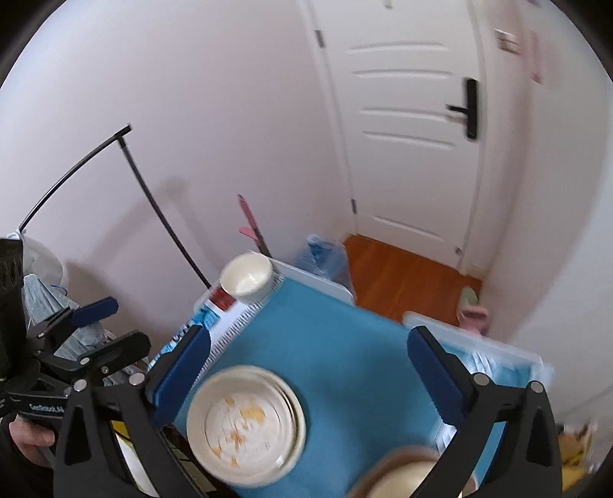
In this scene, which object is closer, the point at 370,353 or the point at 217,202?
the point at 370,353

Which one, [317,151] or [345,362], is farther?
[317,151]

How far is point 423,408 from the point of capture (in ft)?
0.89

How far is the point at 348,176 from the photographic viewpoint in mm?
1418

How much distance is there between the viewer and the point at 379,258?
4.956 ft

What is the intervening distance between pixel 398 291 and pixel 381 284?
0.378 feet

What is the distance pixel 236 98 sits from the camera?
73.9 centimetres

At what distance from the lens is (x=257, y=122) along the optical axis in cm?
85.6

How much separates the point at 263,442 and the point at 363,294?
3.720ft

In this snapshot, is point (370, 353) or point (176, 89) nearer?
point (370, 353)

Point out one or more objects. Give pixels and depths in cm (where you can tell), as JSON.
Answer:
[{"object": "plates", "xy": [247, 425], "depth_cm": 31.0}, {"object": "blue water bottle", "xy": [326, 253]}, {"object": "cream bowl", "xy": [406, 479]}, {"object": "black pole", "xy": [163, 219], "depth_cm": 57.3}, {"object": "white bowl", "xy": [247, 278], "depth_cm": 56.6}]

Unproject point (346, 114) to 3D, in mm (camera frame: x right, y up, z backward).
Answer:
(227, 807, -1088)

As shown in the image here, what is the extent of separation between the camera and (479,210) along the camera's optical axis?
964mm

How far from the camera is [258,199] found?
102.4 cm

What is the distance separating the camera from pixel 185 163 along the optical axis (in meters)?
0.72

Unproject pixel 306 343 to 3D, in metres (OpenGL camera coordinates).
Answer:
(0.003, -0.146, -0.410)

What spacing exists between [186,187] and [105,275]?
0.45 meters
